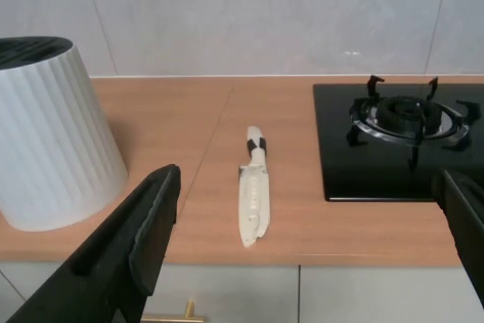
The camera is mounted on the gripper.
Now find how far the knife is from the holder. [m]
~0.249 meters
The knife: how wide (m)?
~0.041 meters
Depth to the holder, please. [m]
~0.356 meters
